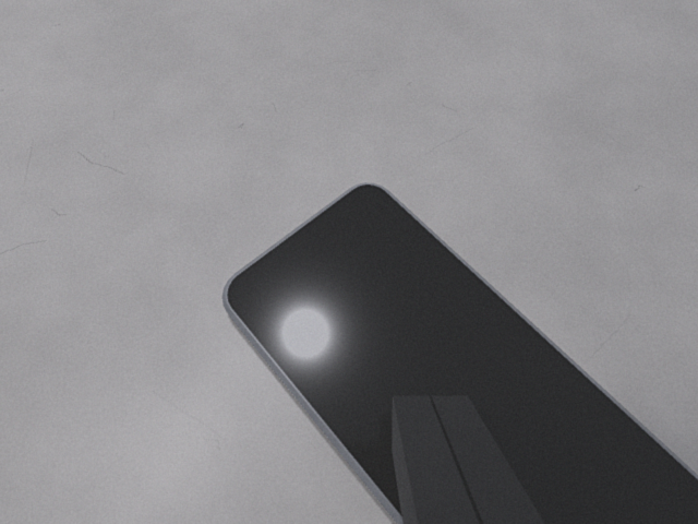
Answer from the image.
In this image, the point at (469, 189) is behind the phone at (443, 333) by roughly 3.2 cm.
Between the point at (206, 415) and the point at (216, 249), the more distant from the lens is the point at (216, 249).
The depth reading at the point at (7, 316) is 15.0 cm.
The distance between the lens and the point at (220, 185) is 17.3 cm.
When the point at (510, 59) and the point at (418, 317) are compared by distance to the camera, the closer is the point at (418, 317).
